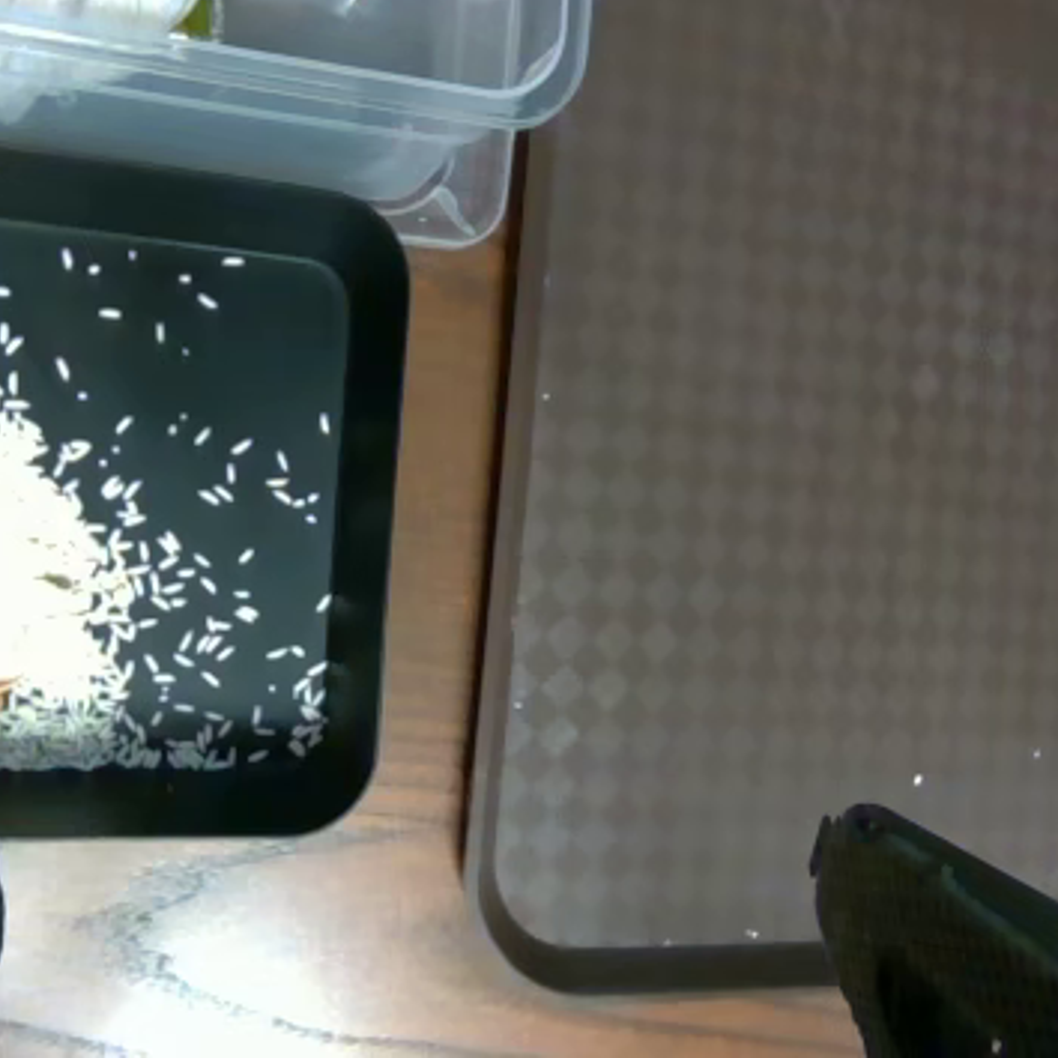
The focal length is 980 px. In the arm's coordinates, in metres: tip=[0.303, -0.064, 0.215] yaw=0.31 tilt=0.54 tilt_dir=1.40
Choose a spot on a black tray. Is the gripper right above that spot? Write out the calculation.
Black tray: pixel (288, 360)
Spot straight below the gripper: (209, 637)
Error right in the picture: about 0.023 m
Error up in the picture: about 0.089 m
Picture right, in the arm's axes = (cos(yaw), sin(yaw)) = (cos(0.31), sin(0.31)) = (0.952, 0.305)
Picture up, in the arm's axes = (-sin(yaw), cos(yaw)) = (-0.305, 0.952)
Move = error right * picture right + error up * picture up = 0.023 * (0.952, 0.305) + 0.089 * (-0.305, 0.952) = (-0.005, 0.092) m
Target = tip + move = (0.303, -0.064) + (-0.005, 0.092) = (0.298, 0.028) m
Length of the move = sqrt((-0.005)^2 + 0.092^2) = 0.092 m
Lined up (within 0.02 m)? 0.092 >= 0.02, so no
